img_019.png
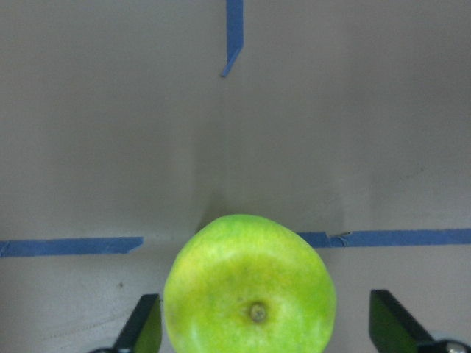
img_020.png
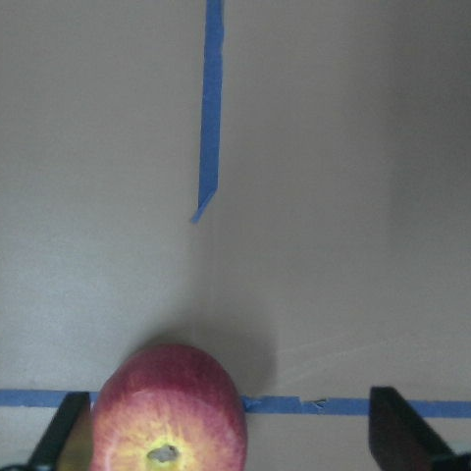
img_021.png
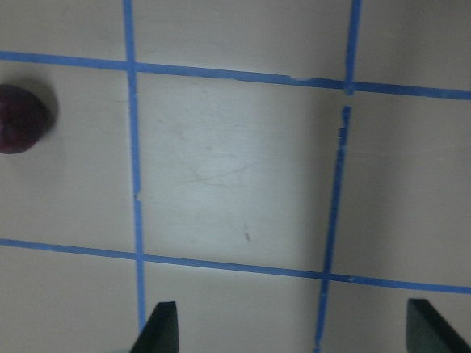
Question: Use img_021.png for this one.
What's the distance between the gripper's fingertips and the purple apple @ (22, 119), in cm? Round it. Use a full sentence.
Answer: The Euclidean distance from the gripper fingertips to the purple apple @ (22, 119) is 37cm.

